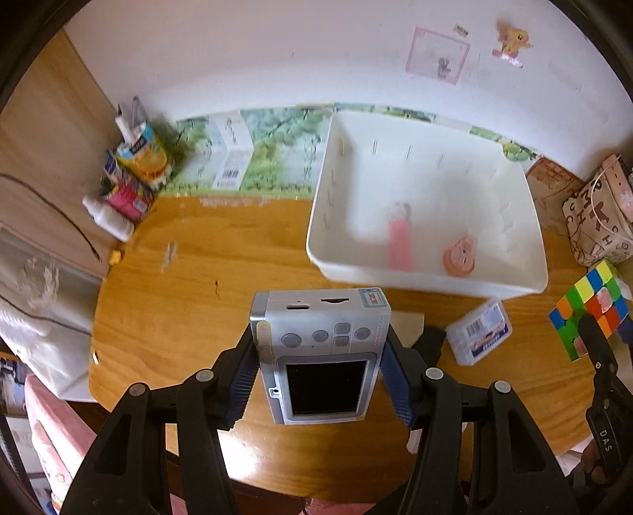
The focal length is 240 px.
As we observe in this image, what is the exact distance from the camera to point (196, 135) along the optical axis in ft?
1.20

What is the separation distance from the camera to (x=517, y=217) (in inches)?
10.60

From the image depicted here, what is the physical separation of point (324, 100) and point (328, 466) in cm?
48.9

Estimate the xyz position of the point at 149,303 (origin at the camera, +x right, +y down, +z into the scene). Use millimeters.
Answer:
(-269, 61, 320)

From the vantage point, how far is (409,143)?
1.079 ft

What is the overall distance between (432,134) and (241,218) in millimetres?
319

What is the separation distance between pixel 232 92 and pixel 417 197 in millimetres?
323

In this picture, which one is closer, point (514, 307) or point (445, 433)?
point (445, 433)

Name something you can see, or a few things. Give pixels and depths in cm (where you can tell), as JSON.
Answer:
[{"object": "wooden table", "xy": [178, 301], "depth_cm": 31.7}, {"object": "white bin", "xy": [427, 277], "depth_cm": 22.0}, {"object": "pink bottle", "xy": [400, 242], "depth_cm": 31.2}, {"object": "clear labelled box", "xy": [479, 337]}]

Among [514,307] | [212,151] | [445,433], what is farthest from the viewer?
[212,151]

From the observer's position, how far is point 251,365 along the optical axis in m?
0.09

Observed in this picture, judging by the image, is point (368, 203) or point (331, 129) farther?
point (368, 203)

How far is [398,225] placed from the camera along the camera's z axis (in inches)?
12.27

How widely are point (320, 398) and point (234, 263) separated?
25.7 cm

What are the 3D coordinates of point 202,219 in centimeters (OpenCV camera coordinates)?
(-18.5, -7.3, 35.9)

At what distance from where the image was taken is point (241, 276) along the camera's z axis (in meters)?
0.32

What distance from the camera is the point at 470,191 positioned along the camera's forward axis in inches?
13.23

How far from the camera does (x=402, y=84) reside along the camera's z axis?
237mm
